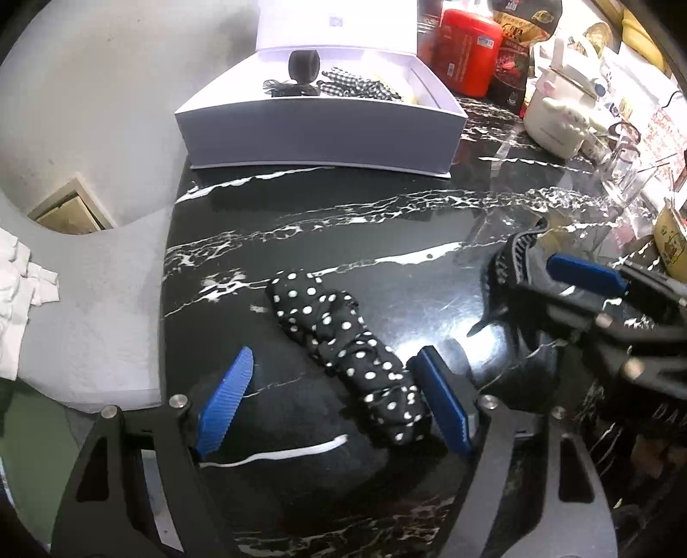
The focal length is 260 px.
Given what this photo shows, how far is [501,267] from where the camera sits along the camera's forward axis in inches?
5.38

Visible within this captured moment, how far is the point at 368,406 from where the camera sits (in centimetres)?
10.0

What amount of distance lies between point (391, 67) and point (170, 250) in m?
0.350

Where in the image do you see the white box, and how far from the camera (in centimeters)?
(321, 124), 16.2 centimeters

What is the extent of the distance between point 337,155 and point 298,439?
0.608 feet

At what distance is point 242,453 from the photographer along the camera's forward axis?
96 millimetres

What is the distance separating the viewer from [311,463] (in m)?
0.095

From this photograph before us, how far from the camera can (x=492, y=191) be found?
0.187 m

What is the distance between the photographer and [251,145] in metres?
0.179

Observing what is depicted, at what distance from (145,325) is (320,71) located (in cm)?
53.4

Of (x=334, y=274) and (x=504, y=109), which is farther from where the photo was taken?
(x=504, y=109)

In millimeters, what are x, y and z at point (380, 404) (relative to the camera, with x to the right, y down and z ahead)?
(19, 52, 96)

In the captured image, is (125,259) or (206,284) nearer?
(206,284)

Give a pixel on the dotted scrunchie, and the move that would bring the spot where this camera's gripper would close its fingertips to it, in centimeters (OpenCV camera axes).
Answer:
(343, 347), offset (0.4, -0.5, -2.6)

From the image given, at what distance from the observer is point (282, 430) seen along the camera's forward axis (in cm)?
10.3

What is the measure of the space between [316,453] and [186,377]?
2.96 inches

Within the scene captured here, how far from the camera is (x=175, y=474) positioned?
0.132 ft

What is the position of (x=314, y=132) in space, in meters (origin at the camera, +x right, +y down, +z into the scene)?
(-0.014, -0.102, 0.169)

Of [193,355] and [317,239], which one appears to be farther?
[317,239]
